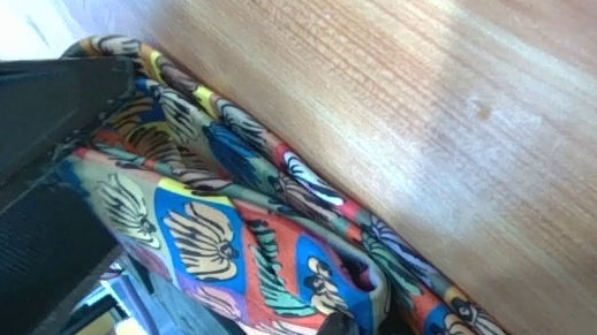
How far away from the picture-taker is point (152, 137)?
17.9cm

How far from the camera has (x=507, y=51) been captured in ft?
0.253

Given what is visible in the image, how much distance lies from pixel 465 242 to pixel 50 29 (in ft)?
0.703

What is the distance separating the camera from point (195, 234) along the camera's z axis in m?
0.156

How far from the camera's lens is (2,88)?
170mm

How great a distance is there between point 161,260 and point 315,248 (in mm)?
45

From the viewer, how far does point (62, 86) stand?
0.170 metres

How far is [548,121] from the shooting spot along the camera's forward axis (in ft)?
0.255

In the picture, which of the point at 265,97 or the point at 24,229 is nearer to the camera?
the point at 265,97

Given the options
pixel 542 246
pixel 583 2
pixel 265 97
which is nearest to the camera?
pixel 583 2

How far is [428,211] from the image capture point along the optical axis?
0.114m

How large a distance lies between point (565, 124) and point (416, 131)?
0.096 feet

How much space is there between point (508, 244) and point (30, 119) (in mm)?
108

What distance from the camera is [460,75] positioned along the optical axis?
0.283 ft

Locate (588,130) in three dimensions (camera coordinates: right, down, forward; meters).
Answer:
(0.029, -0.004, 0.073)

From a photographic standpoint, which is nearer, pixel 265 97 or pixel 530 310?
pixel 530 310

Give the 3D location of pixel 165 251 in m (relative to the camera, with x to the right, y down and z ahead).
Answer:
(-0.028, 0.019, 0.164)

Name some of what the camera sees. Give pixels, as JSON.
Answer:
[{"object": "floral tie", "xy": [247, 248]}]
